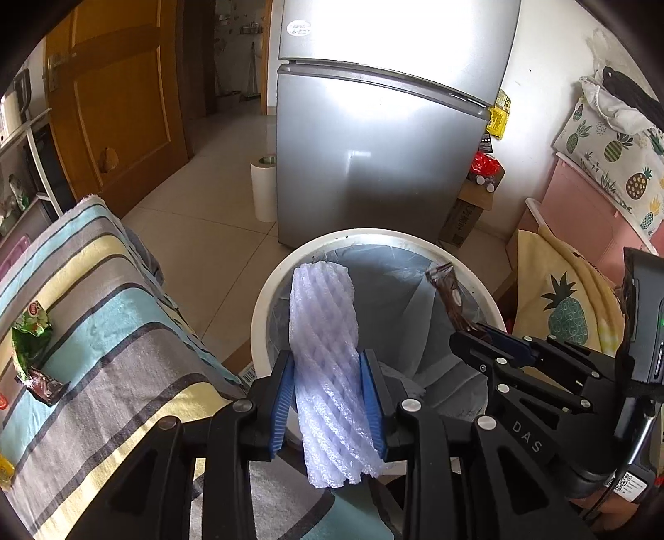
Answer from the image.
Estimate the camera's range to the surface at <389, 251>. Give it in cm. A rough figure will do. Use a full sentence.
The range from the camera to the surface at <389, 251> is 29cm.
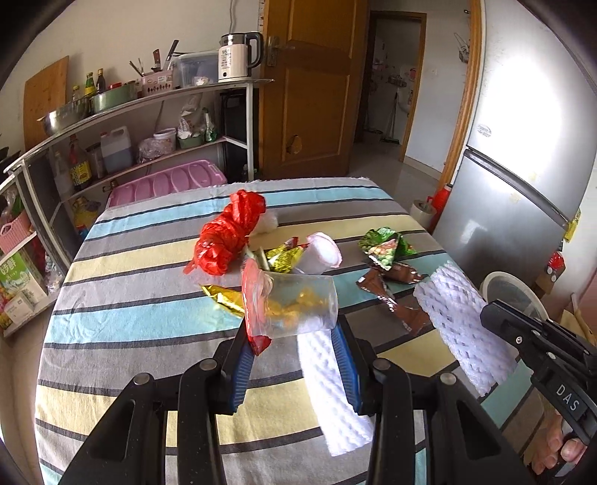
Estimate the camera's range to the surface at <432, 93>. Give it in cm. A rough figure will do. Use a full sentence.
The range from the camera to the surface at <432, 93> is 159cm.
